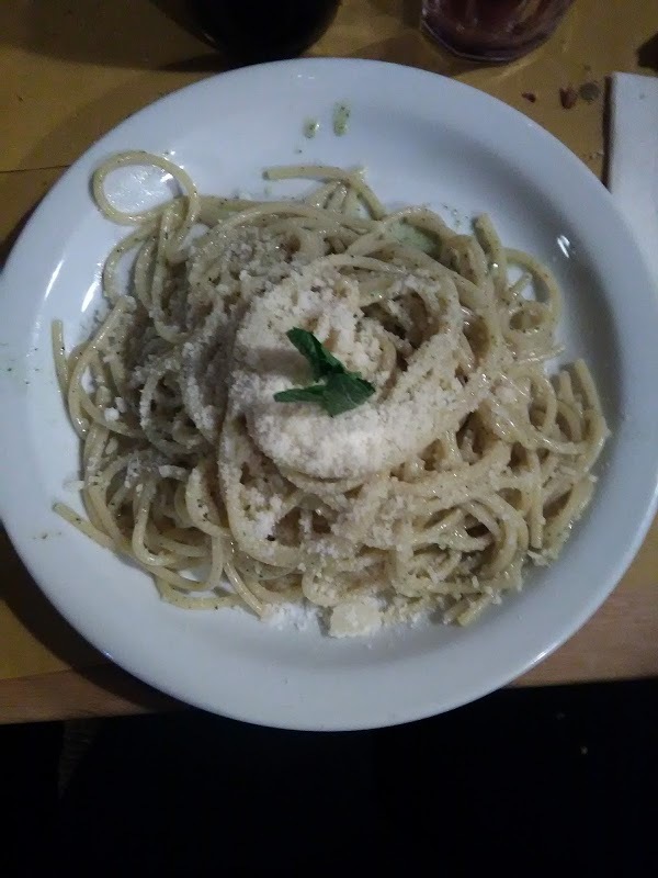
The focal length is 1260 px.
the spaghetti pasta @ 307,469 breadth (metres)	0.220
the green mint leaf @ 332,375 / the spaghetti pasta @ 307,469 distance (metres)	0.040
